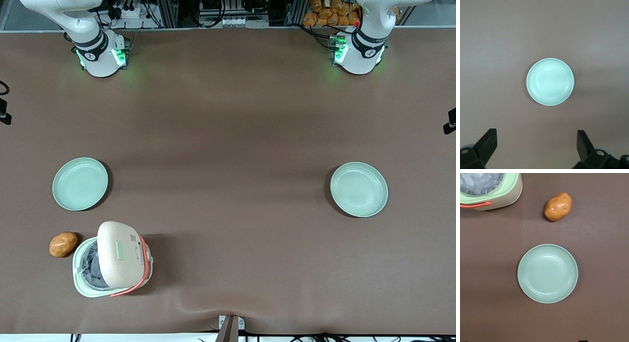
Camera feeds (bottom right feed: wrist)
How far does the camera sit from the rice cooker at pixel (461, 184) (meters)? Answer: 0.419 m.
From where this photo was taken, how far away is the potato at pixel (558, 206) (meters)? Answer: 0.541 m.
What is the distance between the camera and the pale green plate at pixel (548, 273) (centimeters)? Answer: 62.3 cm.
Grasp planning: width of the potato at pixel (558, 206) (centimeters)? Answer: 6.5 cm.
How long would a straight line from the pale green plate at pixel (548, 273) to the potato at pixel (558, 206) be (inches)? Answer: 8.4 in.
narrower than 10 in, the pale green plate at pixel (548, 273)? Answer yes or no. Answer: Yes.
